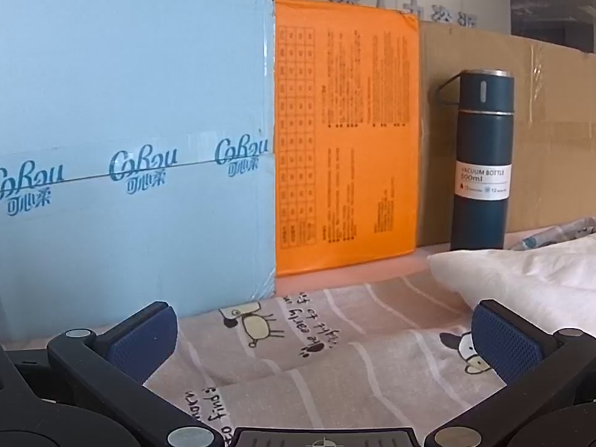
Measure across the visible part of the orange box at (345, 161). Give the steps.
Real span ≈ 28.0 cm
Edges: (345, 264), (347, 5)
Apparent span = √((347 − 345)² + (264 − 5)²) = 259 px
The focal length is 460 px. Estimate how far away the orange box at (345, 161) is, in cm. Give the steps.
Distance = focal length × real span ÷ apparent span = 460 × 28.0 ÷ 259 = 49.7 cm
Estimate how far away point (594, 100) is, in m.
0.634
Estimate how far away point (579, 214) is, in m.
0.664
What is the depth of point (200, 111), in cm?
32.8
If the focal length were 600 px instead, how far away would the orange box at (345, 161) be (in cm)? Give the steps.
Distance = focal length × real span ÷ apparent span = 600 × 28.0 ÷ 259 = 64.9 cm
